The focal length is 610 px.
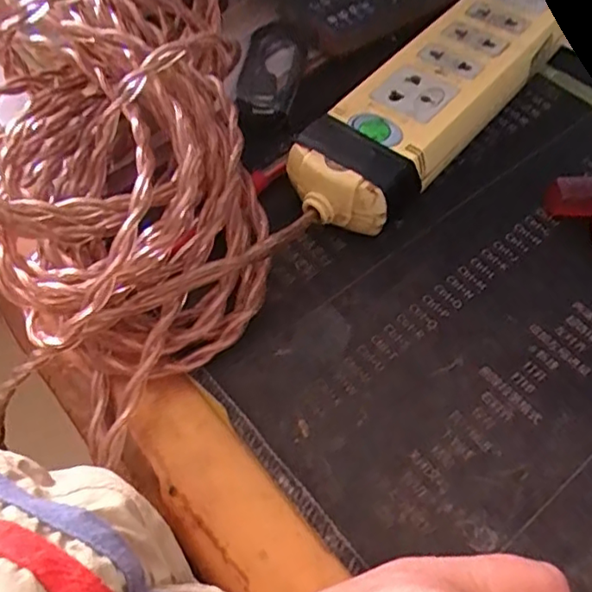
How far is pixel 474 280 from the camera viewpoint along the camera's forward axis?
0.905 feet

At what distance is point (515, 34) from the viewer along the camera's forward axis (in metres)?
0.32

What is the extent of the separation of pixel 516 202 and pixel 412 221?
5.4cm

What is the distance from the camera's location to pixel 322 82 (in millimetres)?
350

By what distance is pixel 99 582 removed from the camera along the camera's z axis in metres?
0.17

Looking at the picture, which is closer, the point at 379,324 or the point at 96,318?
the point at 96,318

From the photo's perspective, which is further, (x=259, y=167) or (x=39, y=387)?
(x=39, y=387)

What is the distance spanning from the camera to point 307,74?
1.154 feet

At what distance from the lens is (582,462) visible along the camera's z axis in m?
0.23

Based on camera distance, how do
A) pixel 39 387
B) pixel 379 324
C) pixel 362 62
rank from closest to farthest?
pixel 379 324, pixel 362 62, pixel 39 387

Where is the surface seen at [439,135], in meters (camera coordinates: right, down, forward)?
(0.067, -0.075, 0.283)

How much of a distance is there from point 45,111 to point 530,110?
25.7 centimetres

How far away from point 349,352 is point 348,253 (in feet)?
0.17

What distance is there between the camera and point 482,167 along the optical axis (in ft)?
1.03

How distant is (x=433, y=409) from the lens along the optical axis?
24.3 cm

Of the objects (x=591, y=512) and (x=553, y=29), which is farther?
(x=553, y=29)

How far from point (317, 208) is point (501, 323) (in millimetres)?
96

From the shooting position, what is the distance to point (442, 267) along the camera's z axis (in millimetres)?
279

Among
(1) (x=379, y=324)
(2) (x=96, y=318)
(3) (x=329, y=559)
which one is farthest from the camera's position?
(1) (x=379, y=324)

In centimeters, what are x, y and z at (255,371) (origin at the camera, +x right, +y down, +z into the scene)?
(-1.7, 3.2, 25.5)

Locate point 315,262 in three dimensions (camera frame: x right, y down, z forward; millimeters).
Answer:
(9, -16, 285)

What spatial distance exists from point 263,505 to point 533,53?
0.860 feet

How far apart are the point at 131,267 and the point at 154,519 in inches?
3.70
